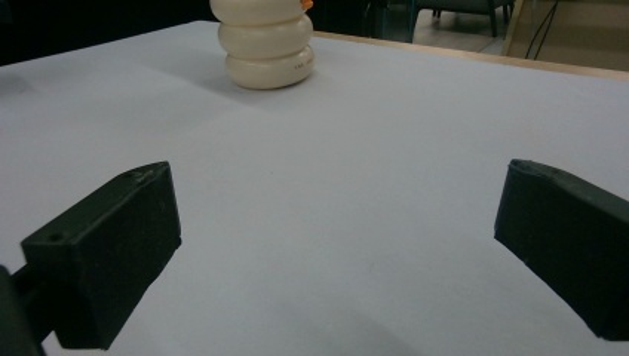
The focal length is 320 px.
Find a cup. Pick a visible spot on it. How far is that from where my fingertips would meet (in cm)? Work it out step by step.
Where the fingertips would meet: at (339, 196), depth ≈ 11.2 cm
Cup: at (269, 43), depth ≈ 32.1 cm
Forward = object depth - fingertip depth = 32.1 - 11.2 = 20.9 cm
Right of the fingertips ≈ -5.3 cm
Down from the fingertips ≈ -14.0 cm
Straight-line distance = sqrt(forward^2 + right^2 + down^2) = sqrt(20.9^2 + (-5.3)^2 + (-14.0)^2) = 25.7 cm
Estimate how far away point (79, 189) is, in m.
0.227
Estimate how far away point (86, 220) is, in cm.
6.1
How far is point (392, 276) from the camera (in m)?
0.155
